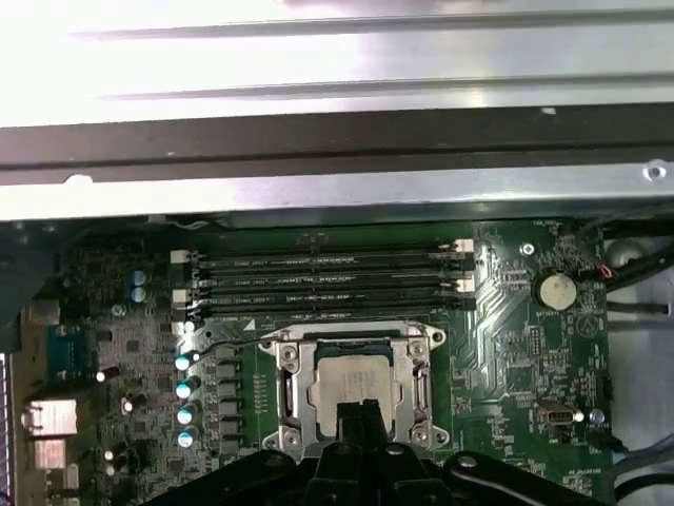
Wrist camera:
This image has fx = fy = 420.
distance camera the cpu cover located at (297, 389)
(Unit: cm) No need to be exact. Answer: 22 centimetres
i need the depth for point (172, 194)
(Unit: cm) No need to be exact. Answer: 8 centimetres
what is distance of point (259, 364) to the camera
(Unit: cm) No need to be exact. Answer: 23 centimetres
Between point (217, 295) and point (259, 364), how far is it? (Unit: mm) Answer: 44 millimetres
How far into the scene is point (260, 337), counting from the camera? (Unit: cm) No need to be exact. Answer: 23 centimetres
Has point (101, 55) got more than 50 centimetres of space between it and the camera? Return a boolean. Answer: False
